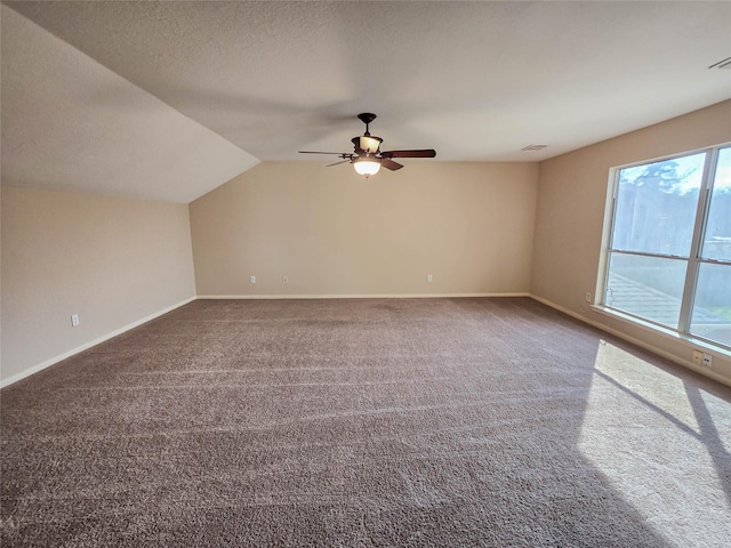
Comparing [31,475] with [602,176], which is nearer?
[31,475]

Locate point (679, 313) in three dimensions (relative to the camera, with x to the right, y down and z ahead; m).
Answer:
(3.30, 0.41, 3.00)

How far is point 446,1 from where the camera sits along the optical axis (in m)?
1.42

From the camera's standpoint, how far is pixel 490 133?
11.3 feet

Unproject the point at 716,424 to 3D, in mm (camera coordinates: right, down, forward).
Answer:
(2497, 1068, 2025)

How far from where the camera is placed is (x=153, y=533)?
1311mm

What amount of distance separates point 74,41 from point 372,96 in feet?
6.32

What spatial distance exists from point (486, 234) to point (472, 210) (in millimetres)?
519

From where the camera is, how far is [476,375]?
2.70m

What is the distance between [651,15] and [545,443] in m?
2.53

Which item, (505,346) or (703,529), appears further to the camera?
(505,346)

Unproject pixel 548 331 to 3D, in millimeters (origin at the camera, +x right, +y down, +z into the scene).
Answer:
(2416, 760, 3756)

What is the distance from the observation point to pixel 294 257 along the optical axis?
5.25 metres

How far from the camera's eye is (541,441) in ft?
6.18

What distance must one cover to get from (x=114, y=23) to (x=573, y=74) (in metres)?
2.94

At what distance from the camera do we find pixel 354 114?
282cm

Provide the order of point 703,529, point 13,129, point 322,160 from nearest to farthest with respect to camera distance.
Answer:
point 703,529
point 13,129
point 322,160

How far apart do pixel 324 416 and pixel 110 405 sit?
170 centimetres

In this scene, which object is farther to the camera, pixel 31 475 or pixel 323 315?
pixel 323 315

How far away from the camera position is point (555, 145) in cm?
400

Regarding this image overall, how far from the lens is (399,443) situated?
6.13 feet

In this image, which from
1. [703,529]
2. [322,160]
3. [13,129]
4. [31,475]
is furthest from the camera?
[322,160]

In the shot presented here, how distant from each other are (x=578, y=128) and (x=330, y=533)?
4.36 m
